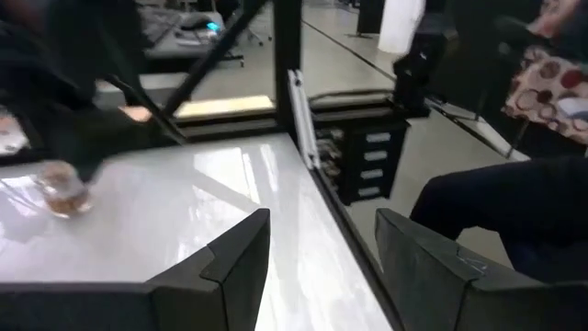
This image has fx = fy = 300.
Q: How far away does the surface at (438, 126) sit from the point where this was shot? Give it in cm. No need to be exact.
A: 237 cm
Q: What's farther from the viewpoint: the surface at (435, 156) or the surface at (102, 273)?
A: The surface at (435, 156)
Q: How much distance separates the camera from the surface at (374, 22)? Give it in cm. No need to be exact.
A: 384 cm
